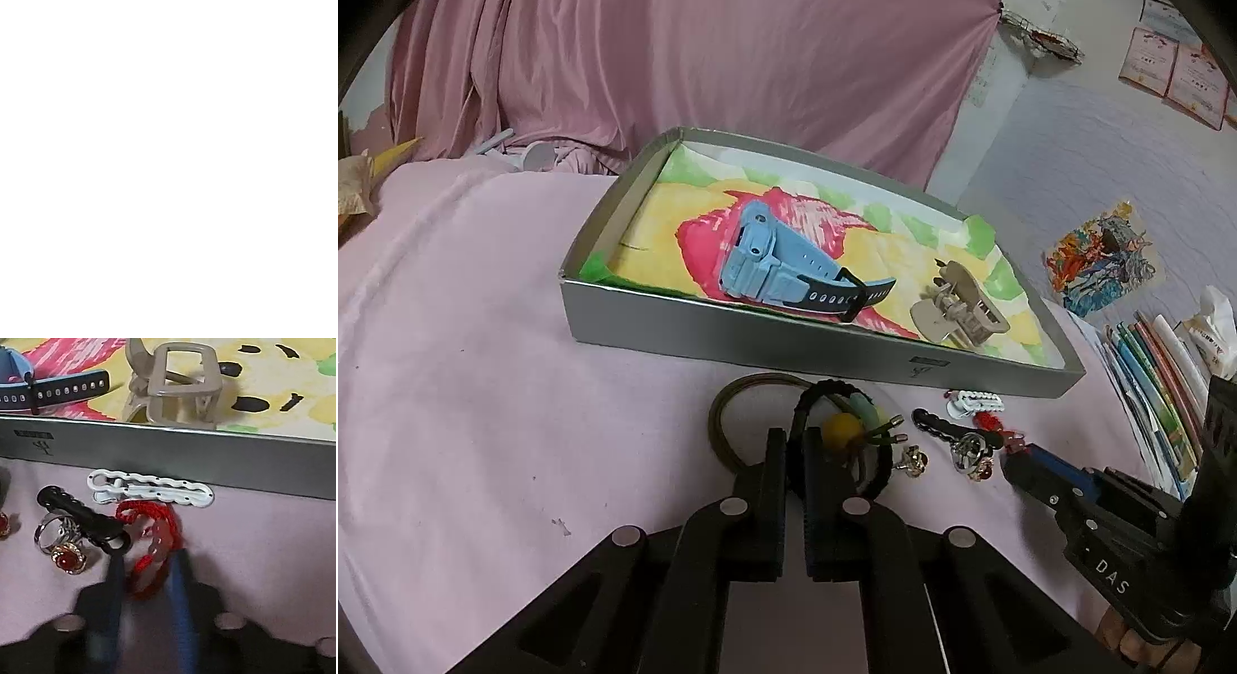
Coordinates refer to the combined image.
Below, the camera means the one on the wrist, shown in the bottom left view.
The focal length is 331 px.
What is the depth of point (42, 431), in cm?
15.2
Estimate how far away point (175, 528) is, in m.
0.139
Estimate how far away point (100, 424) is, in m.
0.138
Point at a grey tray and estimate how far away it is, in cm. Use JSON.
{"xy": [206, 463], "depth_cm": 14.1}
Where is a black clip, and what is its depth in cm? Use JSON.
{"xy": [80, 514], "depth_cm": 14.6}
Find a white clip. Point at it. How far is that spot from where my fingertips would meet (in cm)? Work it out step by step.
Where the fingertips would meet: pixel (150, 568), depth ≈ 12.9 cm
White clip: pixel (153, 489), depth ≈ 15.1 cm
Ahead = object depth − fingertip depth = 15.1 − 12.9 = 2.2 cm
Right of the fingertips ≈ 0.1 cm
Down from the fingertips ≈ -3.1 cm
Total distance = √(ahead² + right² + down²) = √(2.2² + 0.1² + (-3.1)²) = 3.8 cm
